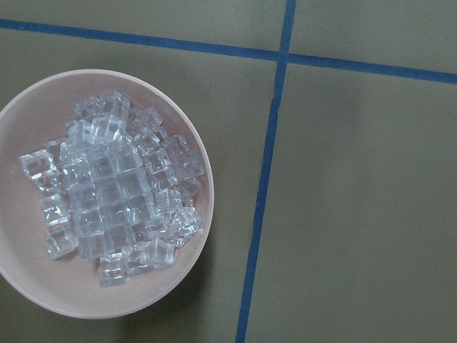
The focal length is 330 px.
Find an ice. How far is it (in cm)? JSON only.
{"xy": [37, 162], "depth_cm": 31.5}
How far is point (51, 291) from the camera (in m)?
0.291
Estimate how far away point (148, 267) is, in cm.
31.6
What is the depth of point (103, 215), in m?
0.306
